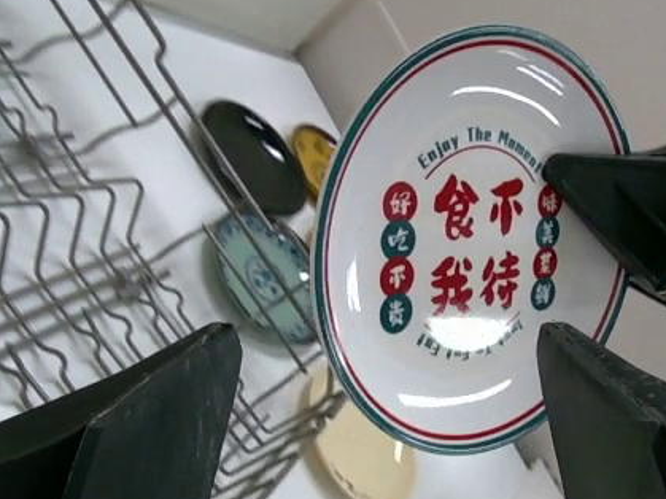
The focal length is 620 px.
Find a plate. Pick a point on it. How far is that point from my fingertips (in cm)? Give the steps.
Where the fingertips would meet: at (385, 332), depth ≈ 14.9 cm
Plate: at (449, 251), depth ≈ 25.7 cm
Ahead = object depth - fingertip depth = 25.7 - 14.9 = 10.8 cm
Right of the fingertips ≈ 2.2 cm
Down from the fingertips ≈ -2.2 cm
Straight-line distance = √(ahead² + right² + down²) = √(10.8² + 2.2² + (-2.2)²) = 11.2 cm
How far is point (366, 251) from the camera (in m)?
0.228
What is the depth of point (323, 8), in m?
0.916
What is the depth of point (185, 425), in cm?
11.4
